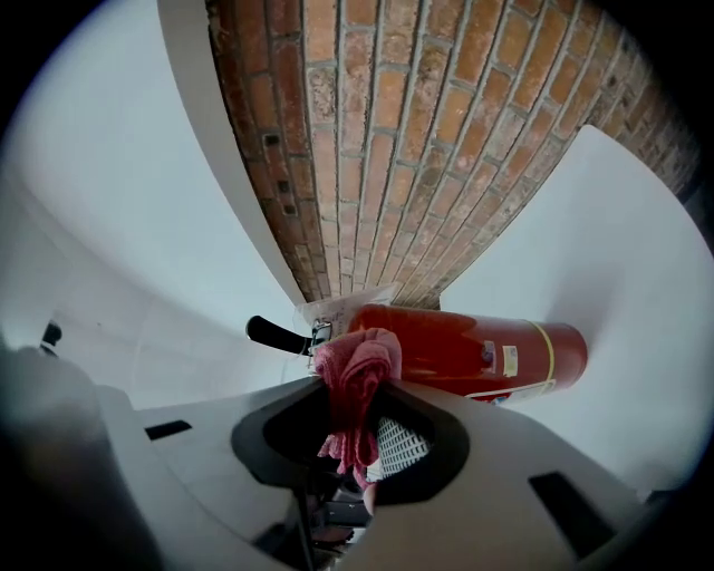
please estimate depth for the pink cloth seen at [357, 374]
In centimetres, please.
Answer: 9.5
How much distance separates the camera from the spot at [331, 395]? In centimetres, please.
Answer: 9.4
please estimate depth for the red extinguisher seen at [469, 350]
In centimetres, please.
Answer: 13.9
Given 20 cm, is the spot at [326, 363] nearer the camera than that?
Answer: Yes.
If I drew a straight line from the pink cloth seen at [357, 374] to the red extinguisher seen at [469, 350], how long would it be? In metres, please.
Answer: 0.117
